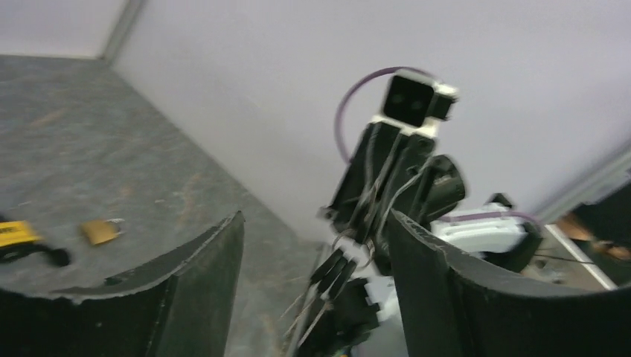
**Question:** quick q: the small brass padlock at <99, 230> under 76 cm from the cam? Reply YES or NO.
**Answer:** YES

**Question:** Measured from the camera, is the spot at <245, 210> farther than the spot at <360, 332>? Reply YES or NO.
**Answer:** YES

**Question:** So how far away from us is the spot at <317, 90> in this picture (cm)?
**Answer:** The depth is 73.6 cm.

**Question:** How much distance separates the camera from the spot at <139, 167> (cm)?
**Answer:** Around 59.5 cm.

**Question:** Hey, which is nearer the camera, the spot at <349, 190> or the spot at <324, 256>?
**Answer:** The spot at <349, 190>.

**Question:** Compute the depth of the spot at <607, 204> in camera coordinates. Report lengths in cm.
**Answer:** I'd estimate 78.4 cm.

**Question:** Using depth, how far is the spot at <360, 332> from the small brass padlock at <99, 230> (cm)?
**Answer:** I get 41.0 cm.

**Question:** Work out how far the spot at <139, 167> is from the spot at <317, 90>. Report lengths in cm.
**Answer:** Roughly 40.1 cm in a straight line.

